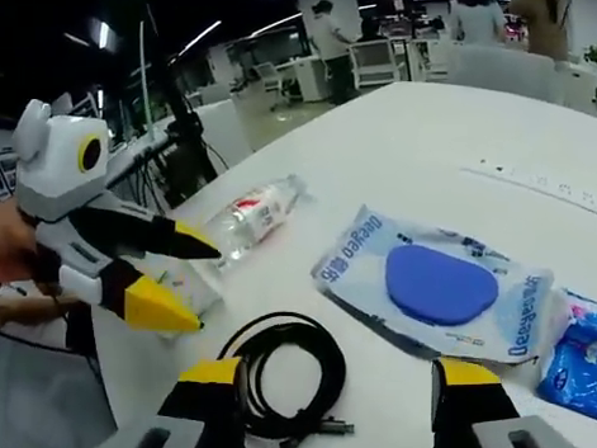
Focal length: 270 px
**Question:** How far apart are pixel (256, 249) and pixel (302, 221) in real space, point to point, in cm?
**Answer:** ~7.0 cm

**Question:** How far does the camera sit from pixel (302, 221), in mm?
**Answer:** Its depth is about 355 mm.

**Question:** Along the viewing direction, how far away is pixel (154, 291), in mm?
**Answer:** Somewhere near 137 mm.

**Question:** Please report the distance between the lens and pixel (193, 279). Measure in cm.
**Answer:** About 25.0 cm from the camera.

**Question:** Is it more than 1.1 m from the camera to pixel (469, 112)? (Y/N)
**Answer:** N

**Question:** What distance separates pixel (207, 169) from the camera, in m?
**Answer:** Estimated at 0.677 m.

